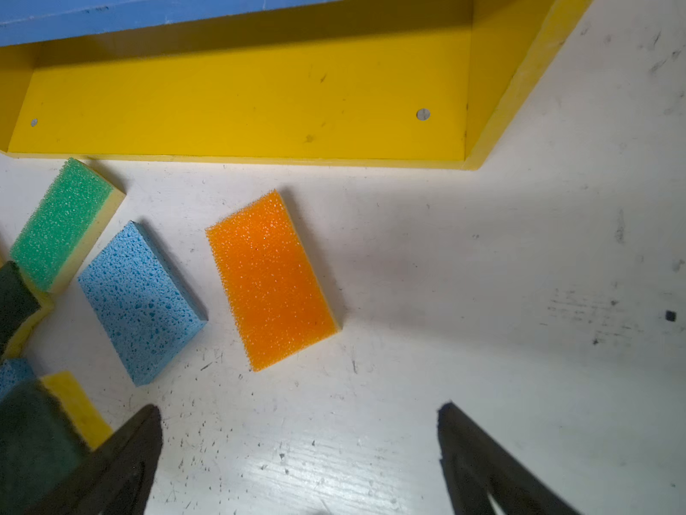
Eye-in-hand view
Operator: Is the orange sponge positioned less than 6 centimeters from the arm's fingertips?
Robot: no
